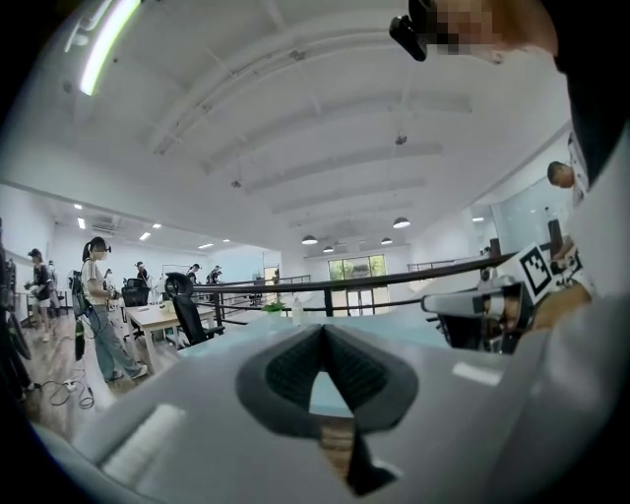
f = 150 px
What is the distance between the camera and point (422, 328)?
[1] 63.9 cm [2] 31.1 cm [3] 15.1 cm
[1]
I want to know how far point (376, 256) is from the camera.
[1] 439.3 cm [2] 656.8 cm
[2]
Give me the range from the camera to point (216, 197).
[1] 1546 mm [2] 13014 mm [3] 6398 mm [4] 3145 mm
[4]
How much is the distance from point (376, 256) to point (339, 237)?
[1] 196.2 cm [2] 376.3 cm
[1]
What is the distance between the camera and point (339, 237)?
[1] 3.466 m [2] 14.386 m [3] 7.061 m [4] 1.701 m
[3]
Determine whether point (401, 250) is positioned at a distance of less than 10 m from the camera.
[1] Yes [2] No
[1]
